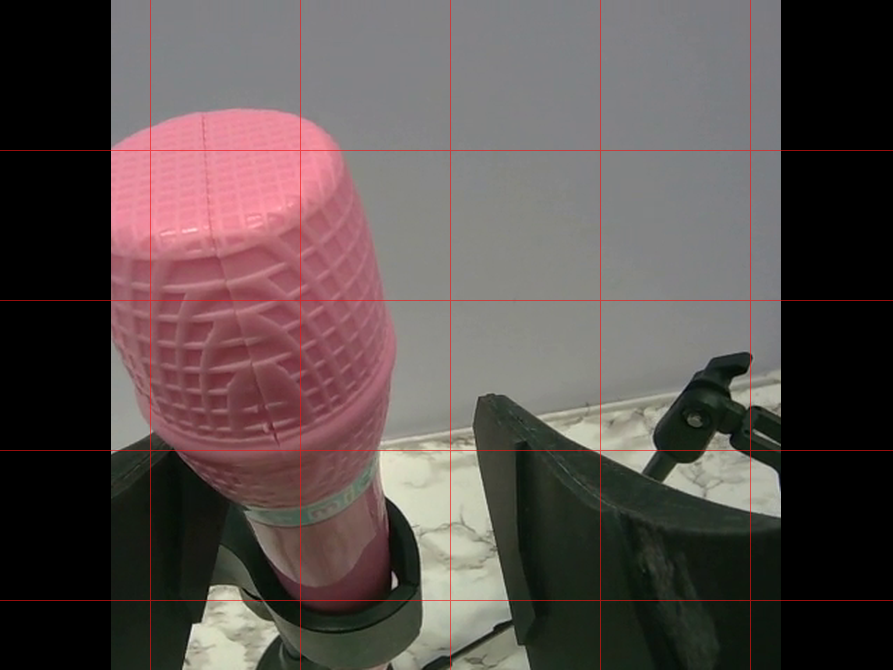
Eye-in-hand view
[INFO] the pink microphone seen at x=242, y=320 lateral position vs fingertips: 0.4 inches left
